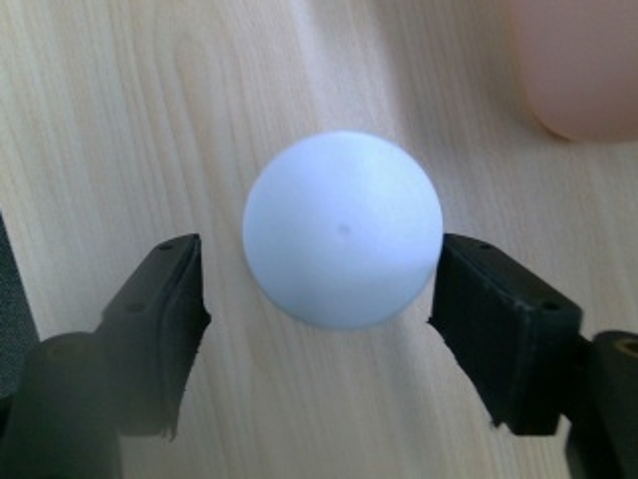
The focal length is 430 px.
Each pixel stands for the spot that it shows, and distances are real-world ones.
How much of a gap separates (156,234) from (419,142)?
9.1 centimetres

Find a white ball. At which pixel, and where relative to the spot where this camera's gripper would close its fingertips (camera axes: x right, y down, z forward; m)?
(343, 242), offset (0.006, -0.006, -0.025)

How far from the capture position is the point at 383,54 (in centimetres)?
13.9

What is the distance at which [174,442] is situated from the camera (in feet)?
0.483

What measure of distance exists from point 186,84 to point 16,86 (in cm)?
5.5

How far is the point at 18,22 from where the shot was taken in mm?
129

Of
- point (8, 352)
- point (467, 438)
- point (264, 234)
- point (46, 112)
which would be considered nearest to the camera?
point (264, 234)

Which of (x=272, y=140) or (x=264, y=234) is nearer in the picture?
(x=264, y=234)

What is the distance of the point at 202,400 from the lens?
0.146 meters

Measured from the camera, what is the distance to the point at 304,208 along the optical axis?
0.087 m

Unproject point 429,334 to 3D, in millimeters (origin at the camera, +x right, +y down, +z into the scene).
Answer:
(37, 32, 149)

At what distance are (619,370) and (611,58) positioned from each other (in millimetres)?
80

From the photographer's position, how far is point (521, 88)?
14.3 centimetres

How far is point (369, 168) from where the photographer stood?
0.087m

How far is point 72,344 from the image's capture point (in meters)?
0.066

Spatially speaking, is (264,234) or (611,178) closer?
(264,234)

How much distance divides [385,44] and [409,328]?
92 mm

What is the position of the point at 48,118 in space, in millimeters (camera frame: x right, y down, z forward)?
(-88, -39, 133)
